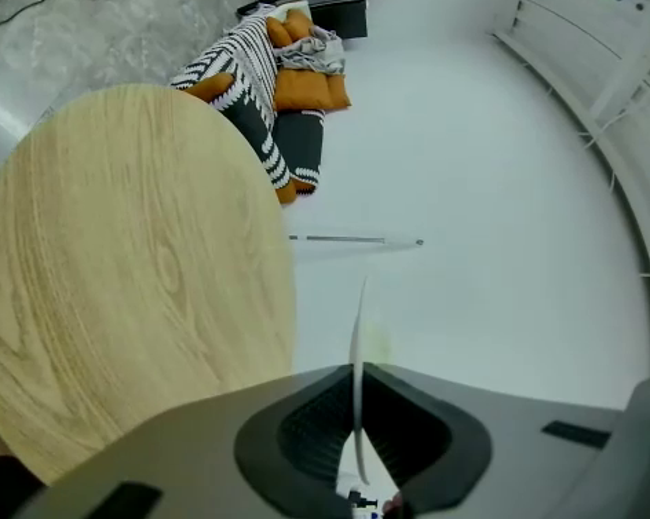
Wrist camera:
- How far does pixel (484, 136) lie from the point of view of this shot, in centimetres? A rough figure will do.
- Approximately 92 cm.
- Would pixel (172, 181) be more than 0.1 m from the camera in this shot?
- yes
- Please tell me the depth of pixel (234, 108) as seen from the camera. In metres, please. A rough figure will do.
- Looks like 0.56 m.
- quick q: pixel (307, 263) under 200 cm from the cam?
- yes
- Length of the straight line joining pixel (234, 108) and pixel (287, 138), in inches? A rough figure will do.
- Estimated: 23 in.
